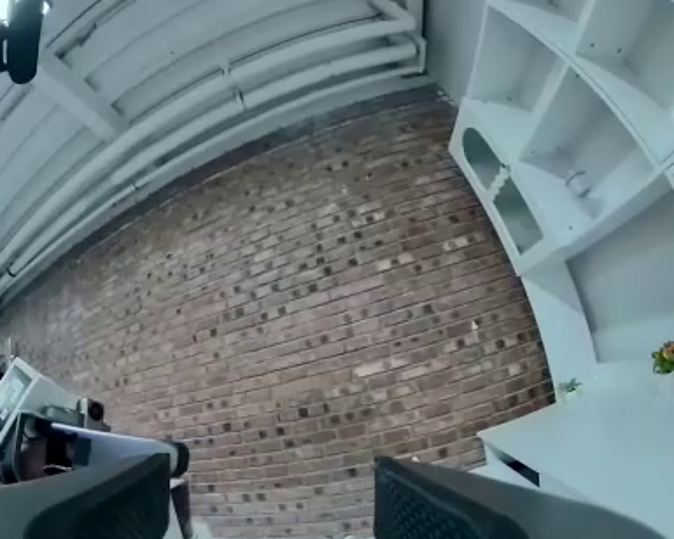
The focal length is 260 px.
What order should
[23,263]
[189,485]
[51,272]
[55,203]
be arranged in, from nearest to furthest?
1. [189,485]
2. [55,203]
3. [23,263]
4. [51,272]

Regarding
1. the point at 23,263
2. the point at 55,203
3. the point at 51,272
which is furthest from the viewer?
the point at 51,272

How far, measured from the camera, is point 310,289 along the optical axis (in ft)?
3.95

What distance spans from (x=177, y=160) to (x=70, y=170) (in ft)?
3.14

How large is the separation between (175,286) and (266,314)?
0.57m

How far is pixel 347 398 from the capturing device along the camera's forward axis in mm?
1028

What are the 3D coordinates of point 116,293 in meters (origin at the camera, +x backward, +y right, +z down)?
(-1.285, -1.360, 0.088)

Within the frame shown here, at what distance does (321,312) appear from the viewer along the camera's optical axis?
1163mm

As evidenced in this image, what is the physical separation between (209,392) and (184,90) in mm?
1806

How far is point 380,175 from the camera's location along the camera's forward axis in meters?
1.39

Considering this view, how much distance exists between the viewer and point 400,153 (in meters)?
1.43

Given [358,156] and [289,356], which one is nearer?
[289,356]

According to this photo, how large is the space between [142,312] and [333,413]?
118.9 cm

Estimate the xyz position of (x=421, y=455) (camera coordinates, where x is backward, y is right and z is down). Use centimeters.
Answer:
(-92.7, 38.4, 72.5)

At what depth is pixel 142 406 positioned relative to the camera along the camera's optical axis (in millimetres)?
1028

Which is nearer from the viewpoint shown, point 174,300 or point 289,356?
point 289,356

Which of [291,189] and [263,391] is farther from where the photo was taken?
[291,189]

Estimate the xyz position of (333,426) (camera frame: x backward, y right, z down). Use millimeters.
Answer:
(-987, 12, 642)

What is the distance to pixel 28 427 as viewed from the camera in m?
0.08

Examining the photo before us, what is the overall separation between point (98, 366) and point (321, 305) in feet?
4.71

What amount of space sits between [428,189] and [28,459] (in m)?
1.52

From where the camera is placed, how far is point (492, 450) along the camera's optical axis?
80.7cm

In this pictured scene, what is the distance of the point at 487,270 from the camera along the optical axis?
3.892ft
